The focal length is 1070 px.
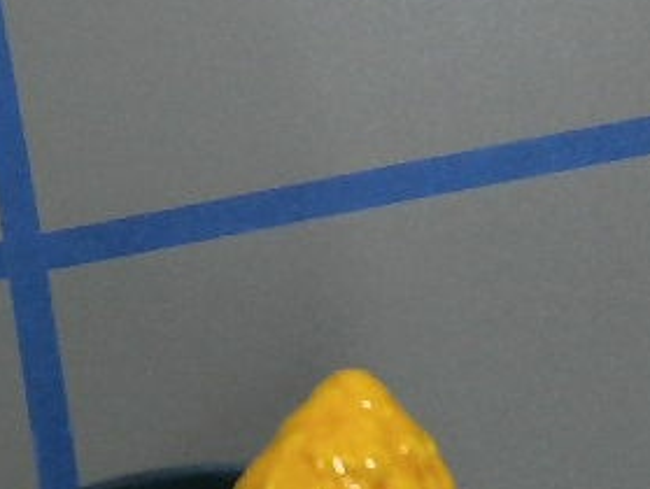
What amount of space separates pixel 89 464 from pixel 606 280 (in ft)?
0.450

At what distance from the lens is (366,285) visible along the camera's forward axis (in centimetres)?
27.5

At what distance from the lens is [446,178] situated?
28.0cm

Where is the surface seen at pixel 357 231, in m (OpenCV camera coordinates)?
(0.008, -0.003, 0.277)

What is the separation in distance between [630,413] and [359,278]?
7.3 cm

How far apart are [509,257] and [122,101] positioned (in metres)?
0.108

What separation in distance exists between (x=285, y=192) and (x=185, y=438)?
6.7 centimetres

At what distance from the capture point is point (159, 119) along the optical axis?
280 millimetres

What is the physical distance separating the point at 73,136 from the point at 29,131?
0.012 meters

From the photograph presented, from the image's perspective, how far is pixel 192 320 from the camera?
272 millimetres

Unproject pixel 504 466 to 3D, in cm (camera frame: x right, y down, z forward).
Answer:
(4.3, 5.4, 26.9)

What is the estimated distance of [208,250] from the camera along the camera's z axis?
0.275 m

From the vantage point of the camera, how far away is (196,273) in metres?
0.274

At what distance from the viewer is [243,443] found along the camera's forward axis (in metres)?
0.266

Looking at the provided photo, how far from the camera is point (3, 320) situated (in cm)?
27.0

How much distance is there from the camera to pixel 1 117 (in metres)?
0.279

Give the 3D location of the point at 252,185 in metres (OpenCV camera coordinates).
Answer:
(-0.019, -0.015, 0.278)

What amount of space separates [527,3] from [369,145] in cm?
5.8
